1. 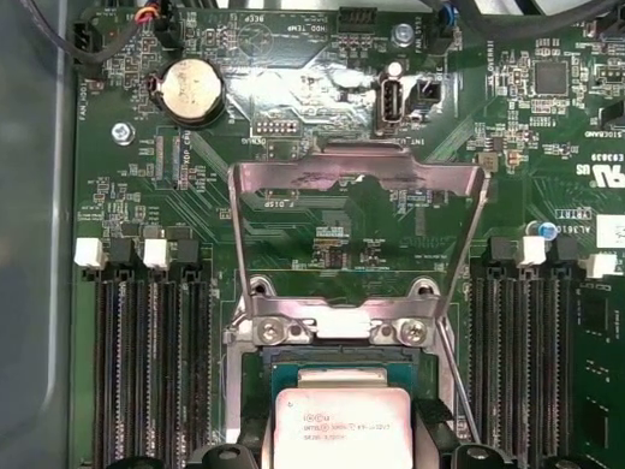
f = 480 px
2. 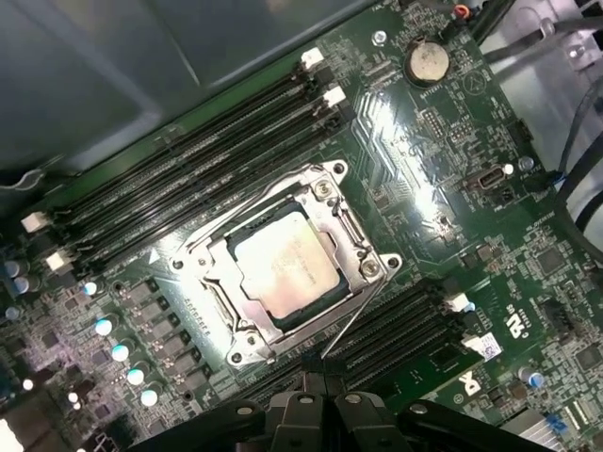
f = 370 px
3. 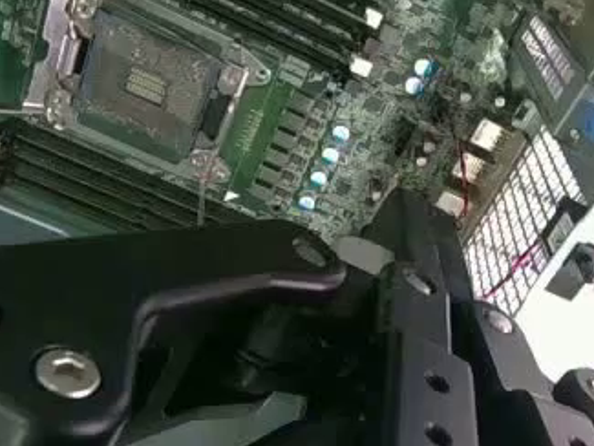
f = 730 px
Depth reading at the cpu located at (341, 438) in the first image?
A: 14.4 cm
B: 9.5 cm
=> A
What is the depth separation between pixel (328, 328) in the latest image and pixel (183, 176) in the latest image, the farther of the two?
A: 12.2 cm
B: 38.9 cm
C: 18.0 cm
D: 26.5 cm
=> D
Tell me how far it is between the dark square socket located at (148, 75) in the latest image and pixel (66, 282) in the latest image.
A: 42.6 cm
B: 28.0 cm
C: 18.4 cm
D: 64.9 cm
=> B
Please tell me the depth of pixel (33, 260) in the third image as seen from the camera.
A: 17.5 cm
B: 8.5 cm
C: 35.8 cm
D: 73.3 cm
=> B
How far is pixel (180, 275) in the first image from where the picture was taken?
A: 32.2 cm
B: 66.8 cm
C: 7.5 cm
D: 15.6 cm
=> D
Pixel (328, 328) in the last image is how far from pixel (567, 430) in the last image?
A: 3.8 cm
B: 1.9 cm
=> A
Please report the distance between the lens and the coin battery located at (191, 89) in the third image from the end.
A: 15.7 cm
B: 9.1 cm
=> A
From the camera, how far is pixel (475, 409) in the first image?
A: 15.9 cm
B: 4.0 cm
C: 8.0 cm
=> A
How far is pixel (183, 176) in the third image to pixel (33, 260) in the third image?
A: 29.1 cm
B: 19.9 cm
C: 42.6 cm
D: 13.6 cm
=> A
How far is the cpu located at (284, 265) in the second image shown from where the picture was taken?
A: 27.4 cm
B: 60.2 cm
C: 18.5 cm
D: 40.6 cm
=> C
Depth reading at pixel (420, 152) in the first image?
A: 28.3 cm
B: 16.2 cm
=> B
